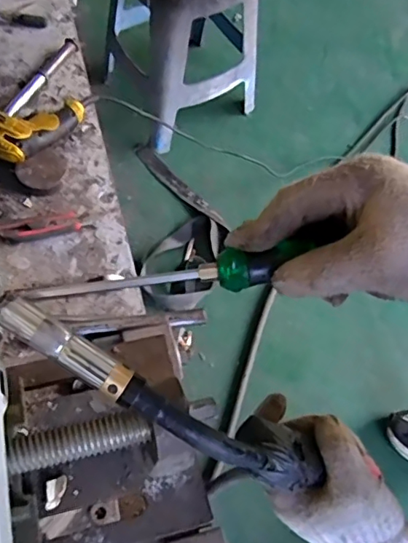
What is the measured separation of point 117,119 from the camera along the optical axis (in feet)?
4.998

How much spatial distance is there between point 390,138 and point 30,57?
1.164 meters

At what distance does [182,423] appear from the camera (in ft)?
1.145

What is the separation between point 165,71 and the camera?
1374 mm

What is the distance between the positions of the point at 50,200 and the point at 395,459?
0.968m

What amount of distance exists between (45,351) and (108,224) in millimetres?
521

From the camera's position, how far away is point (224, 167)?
1.550 m

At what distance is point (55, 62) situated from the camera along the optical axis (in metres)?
0.965

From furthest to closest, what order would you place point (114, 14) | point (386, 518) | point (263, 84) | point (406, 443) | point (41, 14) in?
point (263, 84)
point (114, 14)
point (406, 443)
point (41, 14)
point (386, 518)

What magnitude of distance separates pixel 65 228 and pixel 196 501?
1.643ft

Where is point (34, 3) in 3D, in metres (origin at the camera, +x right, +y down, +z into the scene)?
(-0.344, -0.545, 1.054)

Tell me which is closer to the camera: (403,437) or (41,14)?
(41,14)

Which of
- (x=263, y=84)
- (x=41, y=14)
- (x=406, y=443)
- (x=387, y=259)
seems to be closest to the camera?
(x=387, y=259)

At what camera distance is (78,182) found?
0.871m

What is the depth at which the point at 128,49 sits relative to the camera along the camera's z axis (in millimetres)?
1660

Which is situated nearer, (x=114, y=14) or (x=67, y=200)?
(x=67, y=200)

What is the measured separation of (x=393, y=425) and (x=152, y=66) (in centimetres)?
105.2

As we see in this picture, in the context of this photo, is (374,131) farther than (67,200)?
Yes

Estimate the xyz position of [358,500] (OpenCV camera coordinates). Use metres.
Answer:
(0.112, 0.168, 0.403)

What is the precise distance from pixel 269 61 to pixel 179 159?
49.8 centimetres

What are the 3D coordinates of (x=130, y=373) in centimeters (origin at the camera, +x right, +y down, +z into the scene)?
(-4.8, 6.6, 34.7)

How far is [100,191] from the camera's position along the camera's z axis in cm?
87.0

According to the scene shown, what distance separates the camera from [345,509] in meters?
0.406
